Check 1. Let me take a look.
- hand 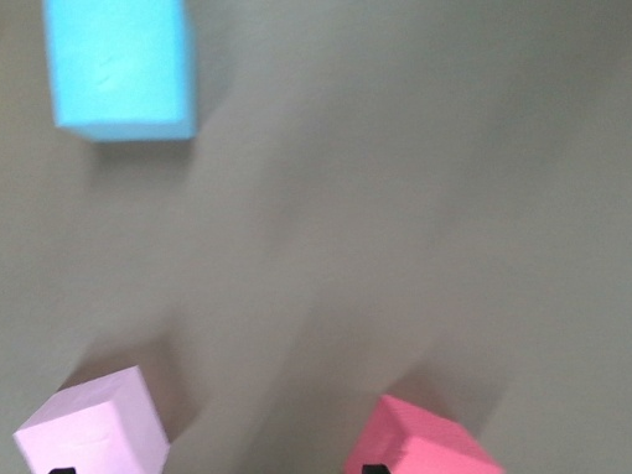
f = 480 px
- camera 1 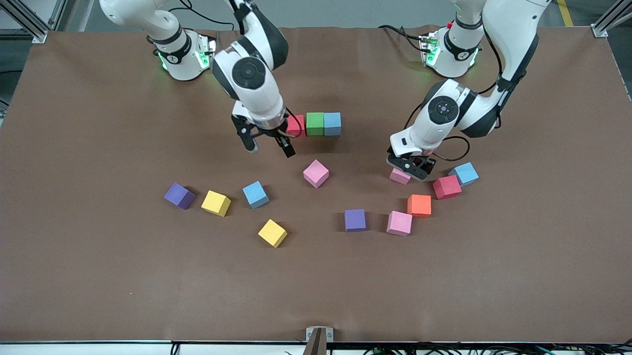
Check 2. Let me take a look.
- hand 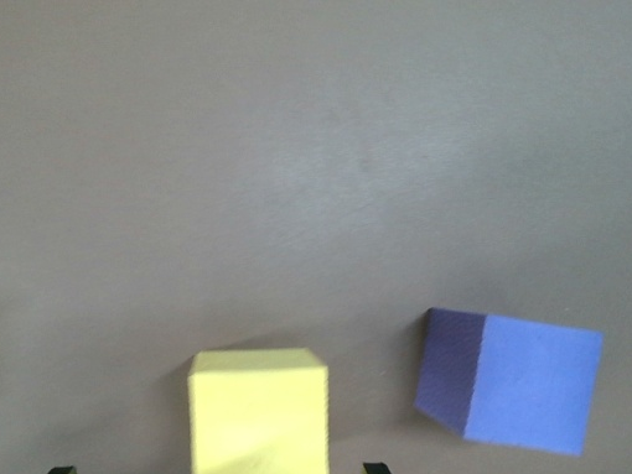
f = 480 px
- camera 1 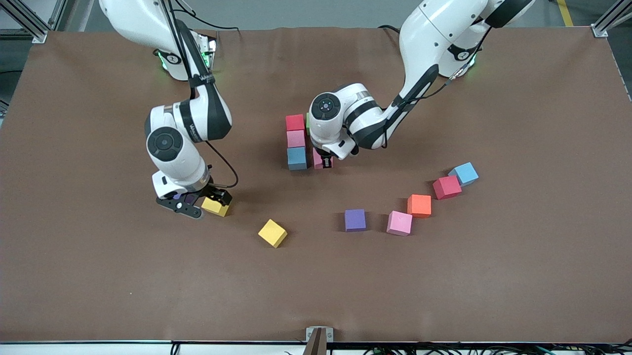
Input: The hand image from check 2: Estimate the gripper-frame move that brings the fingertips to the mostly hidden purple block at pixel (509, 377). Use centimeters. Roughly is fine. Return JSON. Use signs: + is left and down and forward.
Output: {"left_cm": -13, "down_cm": -2, "forward_cm": 6}
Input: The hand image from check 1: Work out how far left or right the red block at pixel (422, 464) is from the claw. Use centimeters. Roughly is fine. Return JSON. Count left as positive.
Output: {"left_cm": -10}
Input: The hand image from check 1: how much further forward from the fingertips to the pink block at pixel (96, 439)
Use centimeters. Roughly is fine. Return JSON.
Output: {"answer_cm": 9}
